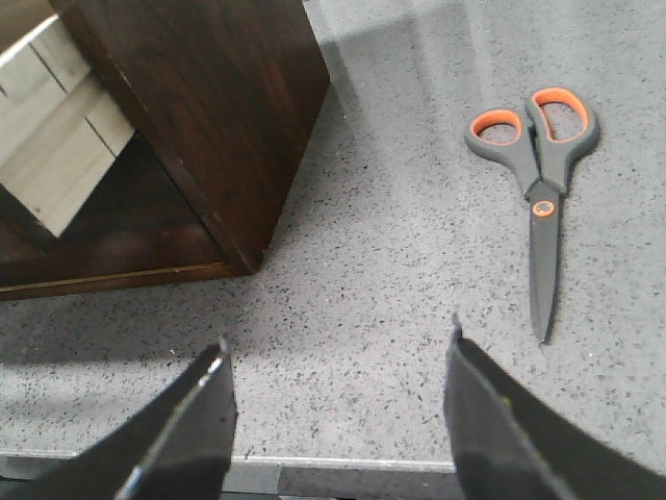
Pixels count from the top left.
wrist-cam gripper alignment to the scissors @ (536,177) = Right by 0.117 m, then up by 0.000 m
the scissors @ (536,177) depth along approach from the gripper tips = 0.189 m
